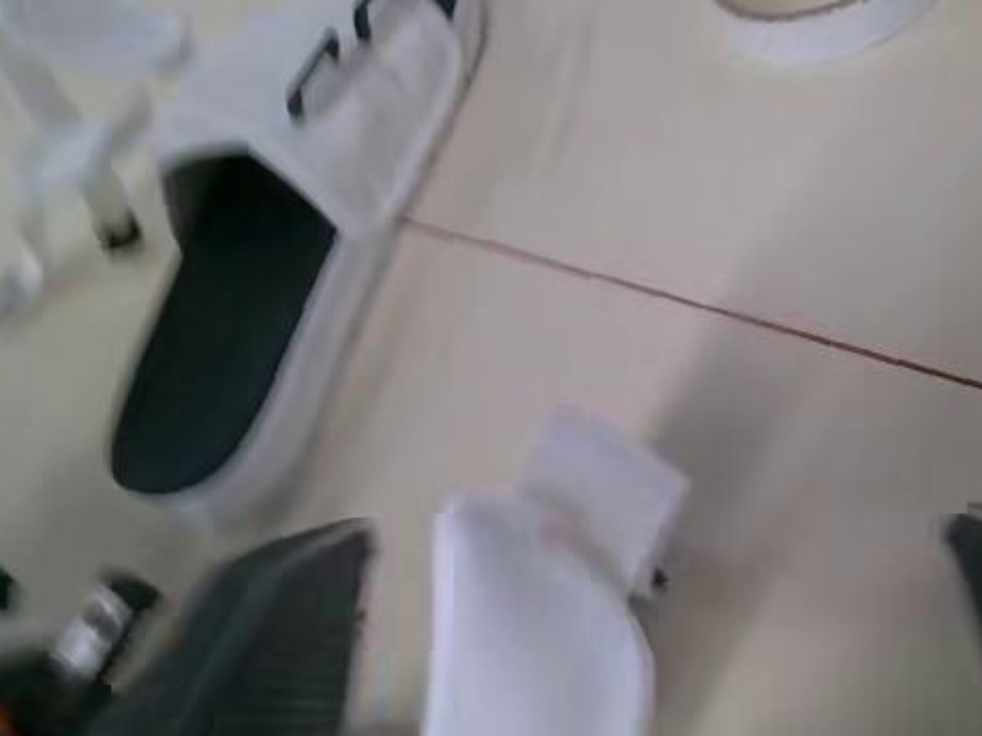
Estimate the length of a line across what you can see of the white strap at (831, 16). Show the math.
Real size: about 6.3 cm
Opposite edges: (722, 16), (918, 16)
Apparent size = 918 - 722 = 196 px
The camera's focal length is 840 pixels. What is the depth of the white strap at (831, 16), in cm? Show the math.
Distance from the camera = focal length * real size / apparent size = 840 * 6.3 / 196 = 27.0 cm
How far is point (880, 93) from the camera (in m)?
0.245
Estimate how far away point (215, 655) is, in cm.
6.7
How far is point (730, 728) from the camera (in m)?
0.186
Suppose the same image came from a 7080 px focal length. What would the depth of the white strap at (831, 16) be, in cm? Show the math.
Distance from the camera = focal length * real size / apparent size = 7080 * 6.3 / 196 = 227.6 cm
